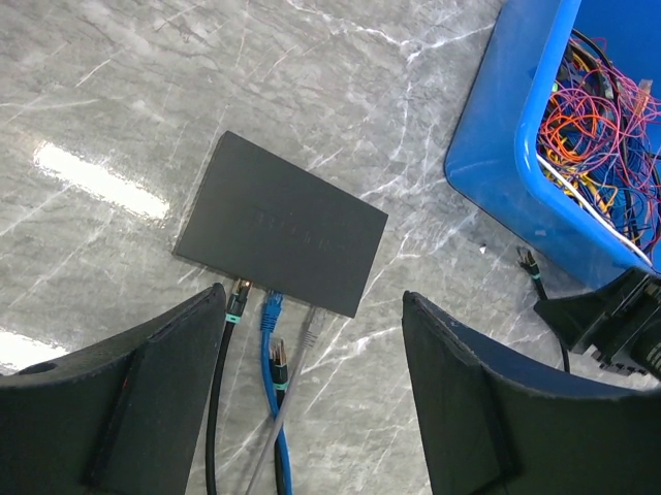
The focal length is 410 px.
Increasing the gripper's distance from the loose black plug @ [277, 354] requires a lateral move to the right.
From the grey plug @ [313, 326], the spot where the loose black plug @ [277, 354] is lies, in the camera's frame, 30 mm to the left, 22 mm down and 8 mm back.
